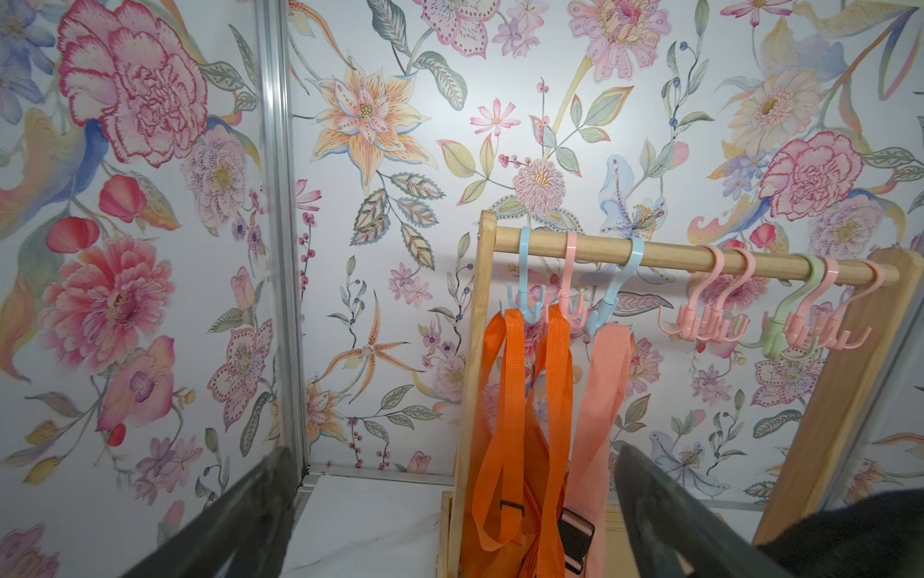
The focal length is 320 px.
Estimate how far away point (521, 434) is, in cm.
39.1
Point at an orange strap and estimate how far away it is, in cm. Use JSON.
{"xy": [505, 448], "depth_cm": 39.2}
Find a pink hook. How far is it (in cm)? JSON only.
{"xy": [572, 318], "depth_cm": 39.2}
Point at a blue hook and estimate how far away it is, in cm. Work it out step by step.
Location: (524, 235)
Opposite edges: (526, 226), (526, 321)
Span in the image = 321 - 226 = 95 px
Actual span: about 11.3 cm
Depth = focal length * actual span / span in the image = 320 * 11.3 / 95 = 38.1 cm
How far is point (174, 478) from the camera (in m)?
0.432
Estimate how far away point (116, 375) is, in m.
0.347
